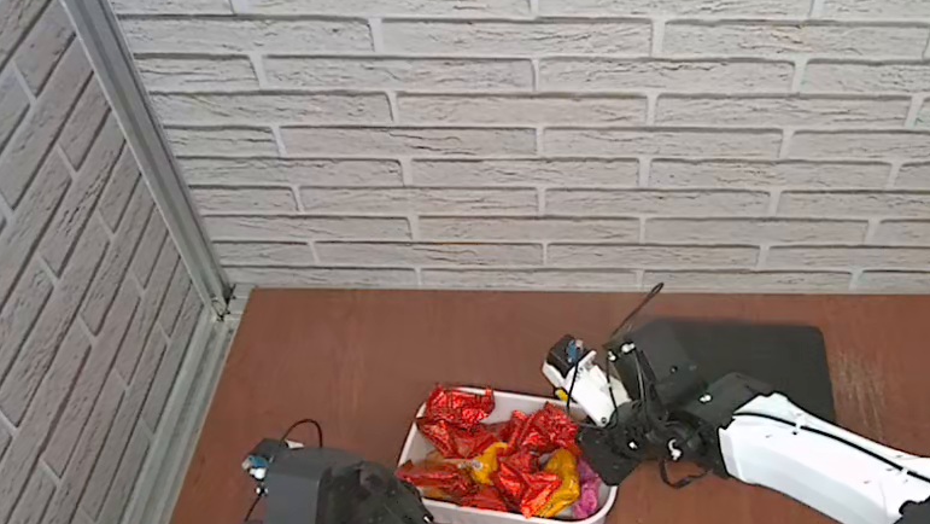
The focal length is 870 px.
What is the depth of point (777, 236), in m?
1.196
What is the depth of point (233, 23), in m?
0.966
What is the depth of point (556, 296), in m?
1.242
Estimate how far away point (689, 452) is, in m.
0.714
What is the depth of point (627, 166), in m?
1.111
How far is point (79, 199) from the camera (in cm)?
93.9
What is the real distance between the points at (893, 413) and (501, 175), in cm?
58.6
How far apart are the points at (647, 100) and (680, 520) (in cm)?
49.8
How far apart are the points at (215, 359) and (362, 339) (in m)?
0.200
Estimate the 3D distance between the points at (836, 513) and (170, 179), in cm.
91.3
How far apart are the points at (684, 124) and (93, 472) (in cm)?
79.0
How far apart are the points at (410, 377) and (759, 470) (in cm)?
58.9
